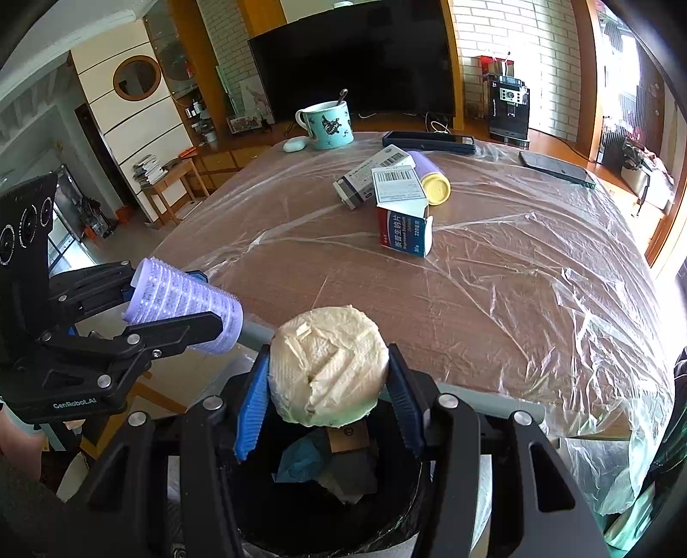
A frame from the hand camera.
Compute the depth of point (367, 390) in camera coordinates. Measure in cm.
Around 9.4cm
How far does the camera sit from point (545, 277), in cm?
Around 17.5cm
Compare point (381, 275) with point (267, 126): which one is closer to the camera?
Point (381, 275)
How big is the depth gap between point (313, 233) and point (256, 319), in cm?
Around 7.1cm
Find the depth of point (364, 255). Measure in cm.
Around 24.0cm
